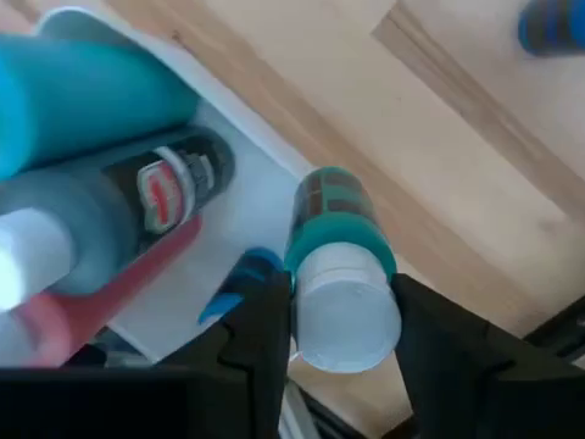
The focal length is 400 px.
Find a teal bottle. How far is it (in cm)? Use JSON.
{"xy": [31, 101], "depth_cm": 12.9}
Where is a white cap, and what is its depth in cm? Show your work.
Location: (345, 303)
Edge pixels: (348, 243), (348, 372)
Apparent size = 372 - 243 = 129 px
True size ≈ 3.1 cm
Depth = focal length * true size / apparent size = 400 * 3.1 / 129 = 9.6 cm
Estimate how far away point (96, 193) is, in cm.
14.3
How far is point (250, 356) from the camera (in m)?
0.063
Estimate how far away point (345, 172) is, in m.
0.171
